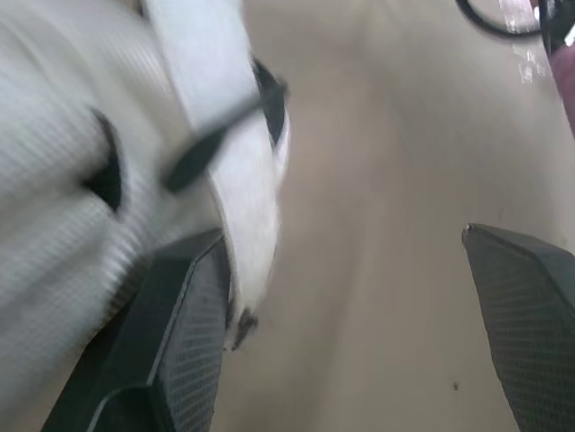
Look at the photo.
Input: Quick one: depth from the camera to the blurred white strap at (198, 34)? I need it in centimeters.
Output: 8.3 centimeters
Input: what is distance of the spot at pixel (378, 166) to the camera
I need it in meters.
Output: 0.177 meters
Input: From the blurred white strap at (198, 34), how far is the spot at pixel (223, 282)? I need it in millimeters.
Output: 47 millimeters
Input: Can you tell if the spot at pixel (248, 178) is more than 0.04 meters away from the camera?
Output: yes
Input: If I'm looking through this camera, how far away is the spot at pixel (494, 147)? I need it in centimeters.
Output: 20.4 centimeters
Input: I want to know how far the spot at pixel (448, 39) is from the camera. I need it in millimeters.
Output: 243 millimeters
